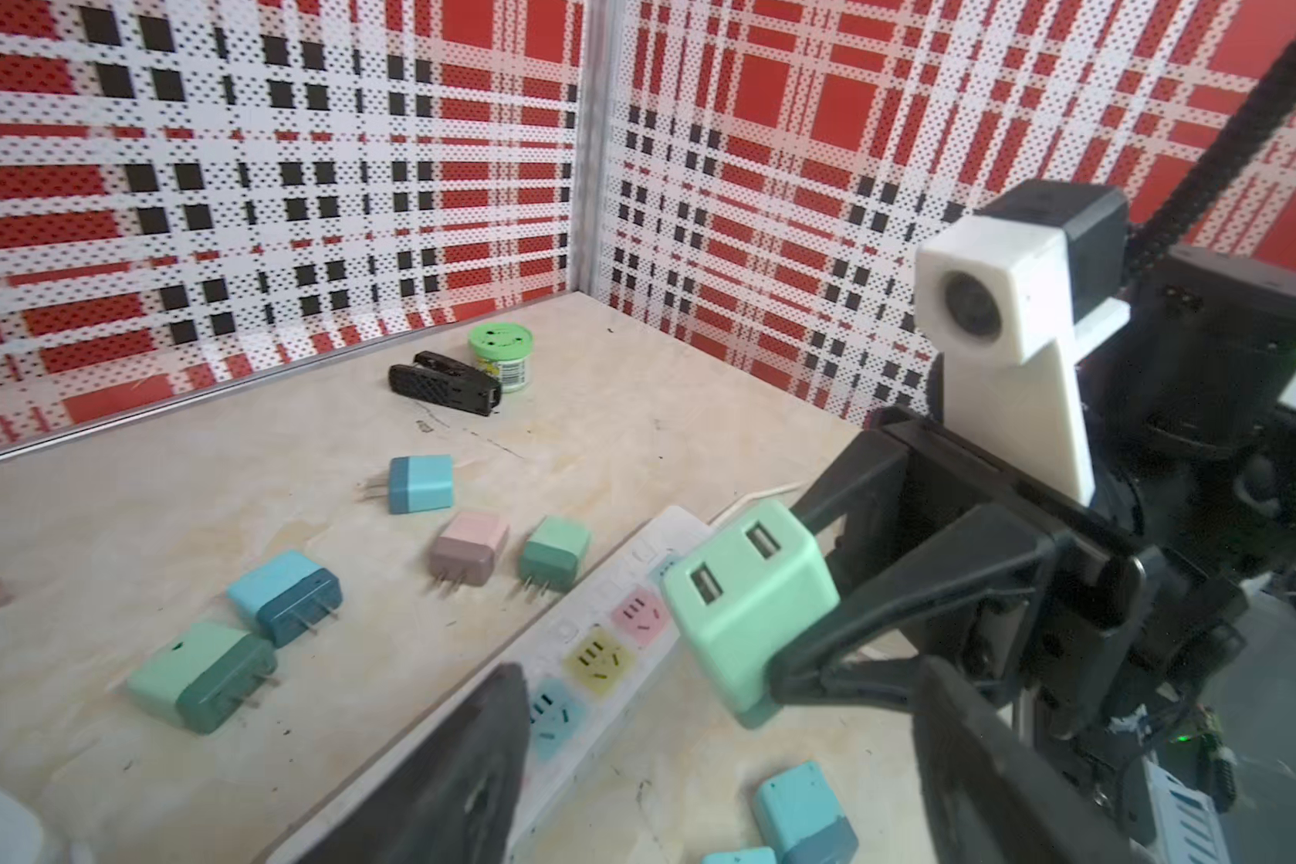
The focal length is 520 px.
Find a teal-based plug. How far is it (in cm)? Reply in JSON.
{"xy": [747, 591], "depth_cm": 12.7}
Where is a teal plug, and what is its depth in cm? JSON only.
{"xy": [202, 675], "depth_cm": 27.3}
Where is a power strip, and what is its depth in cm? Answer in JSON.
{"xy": [593, 649], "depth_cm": 32.8}
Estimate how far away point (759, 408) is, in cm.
67.7
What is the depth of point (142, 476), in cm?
39.5
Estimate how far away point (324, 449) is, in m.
0.458
